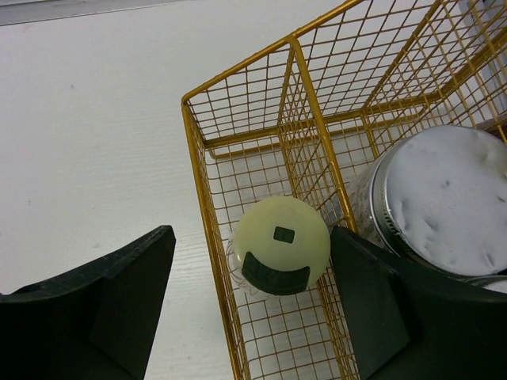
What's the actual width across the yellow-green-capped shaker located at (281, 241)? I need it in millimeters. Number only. 47
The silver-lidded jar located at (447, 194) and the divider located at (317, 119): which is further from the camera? divider
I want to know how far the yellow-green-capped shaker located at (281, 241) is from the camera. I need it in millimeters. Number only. 147
